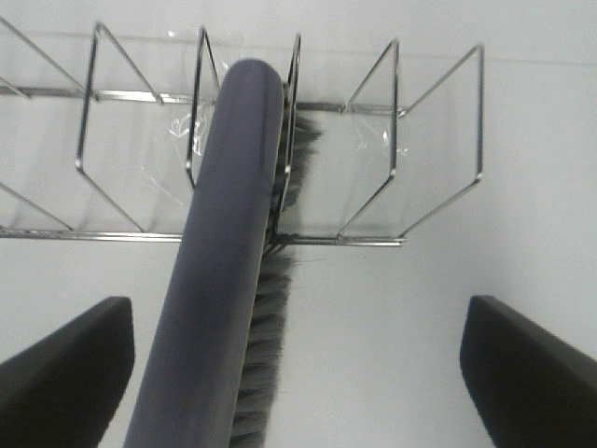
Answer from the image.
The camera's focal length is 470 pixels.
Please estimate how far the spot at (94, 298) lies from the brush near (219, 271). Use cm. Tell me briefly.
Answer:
The estimated distance from the brush near (219, 271) to the spot at (94, 298) is 13.0 cm.
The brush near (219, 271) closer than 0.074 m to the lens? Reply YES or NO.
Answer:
NO
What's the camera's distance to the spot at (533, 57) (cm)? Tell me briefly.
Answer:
The spot at (533, 57) sits 30.8 cm from the camera.
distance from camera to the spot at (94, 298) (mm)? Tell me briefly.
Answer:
The camera is separated from the spot at (94, 298) by 256 mm.
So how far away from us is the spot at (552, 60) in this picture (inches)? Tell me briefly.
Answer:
Relative to the camera, the spot at (552, 60) sits at a depth of 12.1 in.
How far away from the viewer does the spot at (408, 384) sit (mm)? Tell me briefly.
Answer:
The spot at (408, 384) sits 265 mm from the camera.
